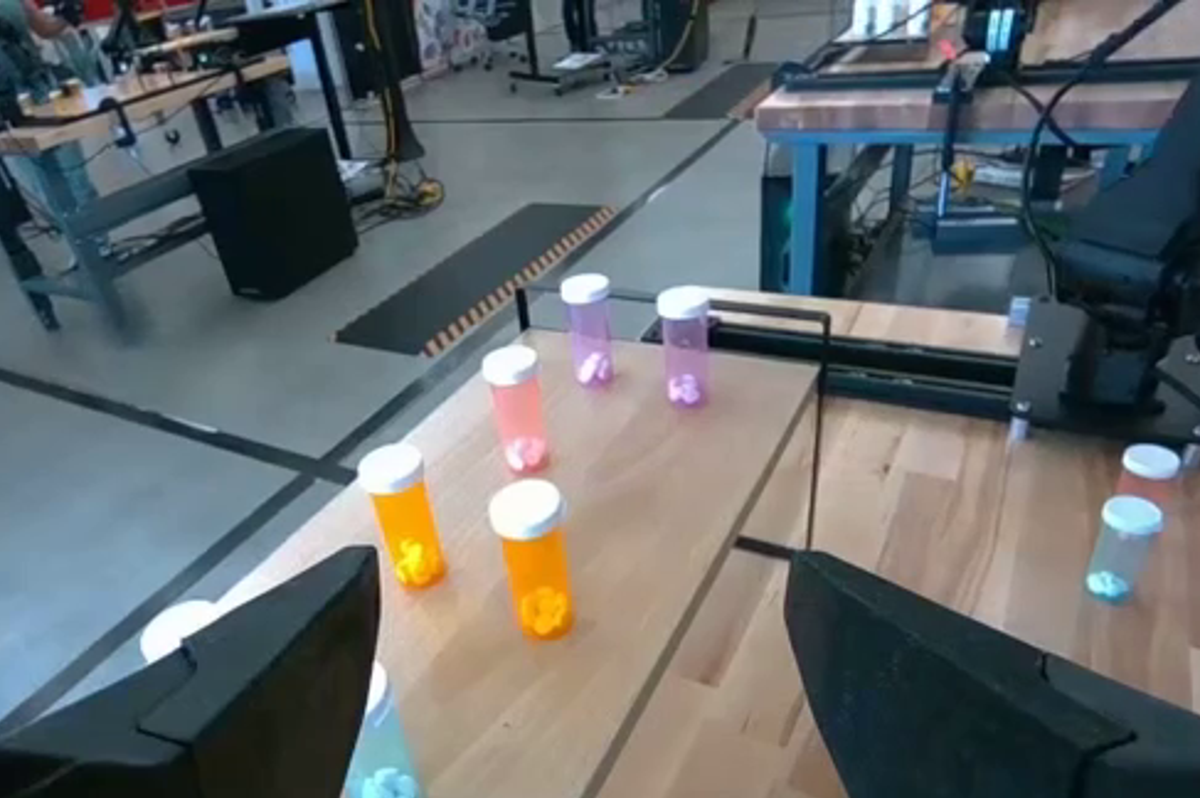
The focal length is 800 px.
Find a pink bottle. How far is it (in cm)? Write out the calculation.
Location: (683, 299)
Edge pixels: (683, 286), (683, 405)
Apparent size = 405 - 286 = 119 px
Real size ≈ 6.5 cm
Depth = focal length * real size / apparent size = 800 * 6.5 / 119 = 43.7 cm
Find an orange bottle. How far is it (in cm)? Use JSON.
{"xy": [526, 506], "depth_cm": 28.9}
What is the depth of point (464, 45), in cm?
613.1
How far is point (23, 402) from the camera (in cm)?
289.6
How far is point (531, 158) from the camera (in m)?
4.56
